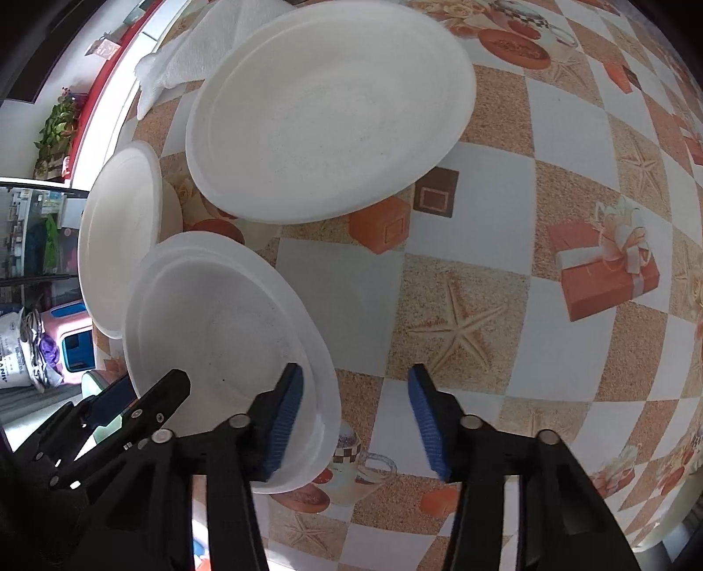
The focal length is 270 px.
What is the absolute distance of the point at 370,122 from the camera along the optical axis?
5.46 inches

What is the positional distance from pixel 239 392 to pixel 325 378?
0.089 metres

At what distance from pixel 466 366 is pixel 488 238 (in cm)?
7.3

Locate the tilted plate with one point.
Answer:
[334, 110]

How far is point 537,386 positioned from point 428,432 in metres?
0.101

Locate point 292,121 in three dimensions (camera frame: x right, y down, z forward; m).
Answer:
(-0.042, -0.123, 0.150)

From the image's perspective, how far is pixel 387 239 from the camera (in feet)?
0.477

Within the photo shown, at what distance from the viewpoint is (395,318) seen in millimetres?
148

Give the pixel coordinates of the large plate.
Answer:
[118,237]

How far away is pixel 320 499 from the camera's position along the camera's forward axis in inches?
6.50

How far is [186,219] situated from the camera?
0.583ft

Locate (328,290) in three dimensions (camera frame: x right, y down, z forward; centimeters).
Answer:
(-1.5, -0.7, 15.4)

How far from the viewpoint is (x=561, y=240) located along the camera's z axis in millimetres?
126

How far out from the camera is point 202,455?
60 millimetres

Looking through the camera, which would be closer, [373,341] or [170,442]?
[170,442]

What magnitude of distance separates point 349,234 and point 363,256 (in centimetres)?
1.5

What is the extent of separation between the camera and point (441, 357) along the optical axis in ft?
0.474

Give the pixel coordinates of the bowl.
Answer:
[220, 325]
